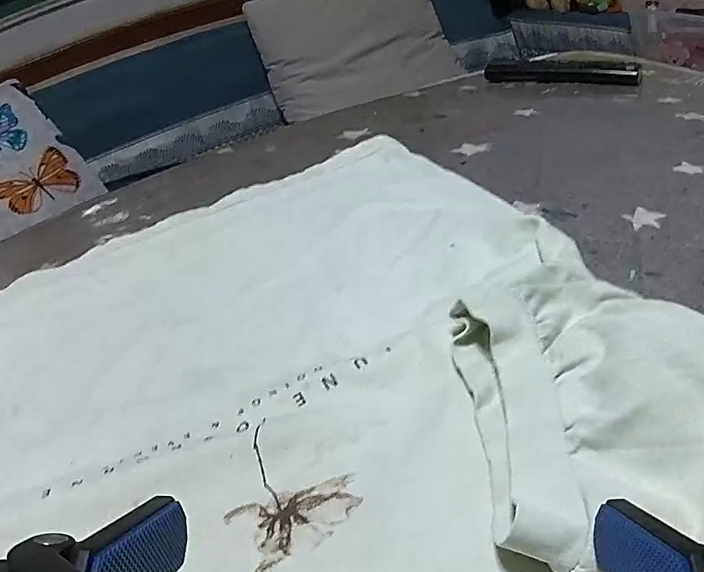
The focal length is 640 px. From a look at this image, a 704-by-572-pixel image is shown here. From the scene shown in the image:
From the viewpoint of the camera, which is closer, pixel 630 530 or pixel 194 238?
pixel 630 530

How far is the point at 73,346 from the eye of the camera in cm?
31.2

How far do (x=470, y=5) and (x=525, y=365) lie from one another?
83.53 inches

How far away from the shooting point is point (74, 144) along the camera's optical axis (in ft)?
5.51

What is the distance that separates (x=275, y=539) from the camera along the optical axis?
0.595 ft

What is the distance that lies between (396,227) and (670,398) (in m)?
0.20

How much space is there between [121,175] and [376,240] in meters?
1.60

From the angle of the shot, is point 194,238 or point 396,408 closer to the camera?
point 396,408

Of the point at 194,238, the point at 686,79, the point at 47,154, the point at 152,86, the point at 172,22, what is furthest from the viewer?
the point at 172,22

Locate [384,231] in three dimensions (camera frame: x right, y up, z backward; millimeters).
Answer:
(17, 30, -347)

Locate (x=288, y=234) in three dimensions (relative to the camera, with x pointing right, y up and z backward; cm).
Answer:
(-3.7, 3.0, -36.9)

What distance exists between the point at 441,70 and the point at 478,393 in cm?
183.3

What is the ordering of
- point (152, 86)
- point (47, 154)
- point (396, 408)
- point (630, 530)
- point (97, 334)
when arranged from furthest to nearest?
point (152, 86)
point (47, 154)
point (97, 334)
point (396, 408)
point (630, 530)

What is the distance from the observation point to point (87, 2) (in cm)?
214.4

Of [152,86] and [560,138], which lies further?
[152,86]

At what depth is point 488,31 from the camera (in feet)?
6.85

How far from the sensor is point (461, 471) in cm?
19.0

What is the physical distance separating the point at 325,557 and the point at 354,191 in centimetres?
27.1

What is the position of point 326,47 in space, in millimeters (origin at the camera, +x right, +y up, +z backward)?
(-81, 706, -1793)

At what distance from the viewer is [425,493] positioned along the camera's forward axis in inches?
7.29

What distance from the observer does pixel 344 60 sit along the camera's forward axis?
1.81 m

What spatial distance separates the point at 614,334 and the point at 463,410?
0.195 feet

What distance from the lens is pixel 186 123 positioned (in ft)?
5.97
